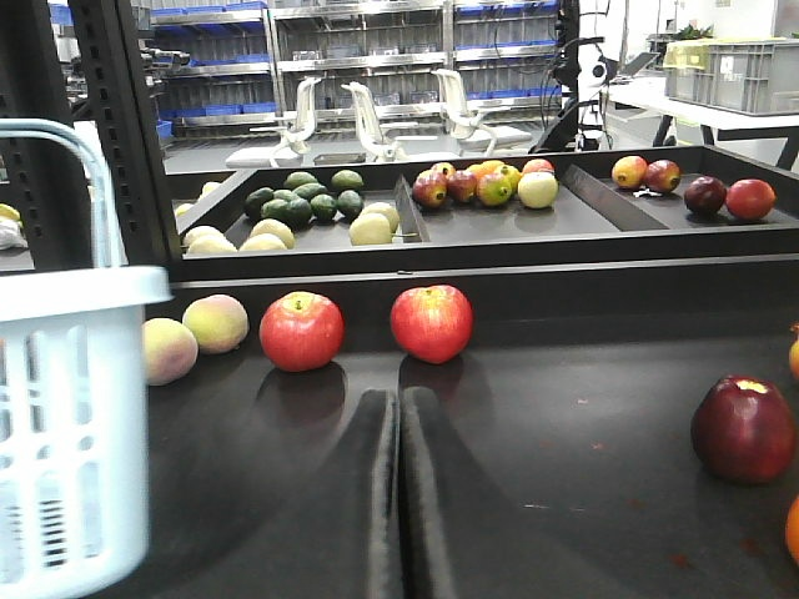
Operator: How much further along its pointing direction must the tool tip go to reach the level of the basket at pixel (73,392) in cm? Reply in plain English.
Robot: About 17.6 cm, forward only.
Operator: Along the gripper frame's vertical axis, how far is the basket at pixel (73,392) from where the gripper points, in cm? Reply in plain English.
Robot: Go 9.6 cm down.
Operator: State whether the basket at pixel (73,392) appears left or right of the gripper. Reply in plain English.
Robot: left
